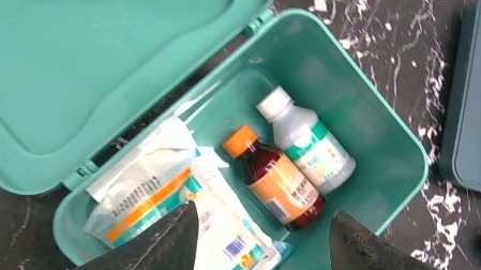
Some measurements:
> Give the true size of the brown bottle seen at [272, 177] along its longest axis. Give it in millimetres. Format: JSON
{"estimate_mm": 98}
> How much does the white bottle seen at [309, 144] measure along its longest side in millimetres? Format: JSON
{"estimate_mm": 98}
> I'm curious how wide the white bottle seen at [309, 144] is. Give it in millimetres. Format: JSON
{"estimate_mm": 42}
> Measured side to side, is the brown bottle seen at [272, 177] larger than 30mm? Format: JSON
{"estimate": true}
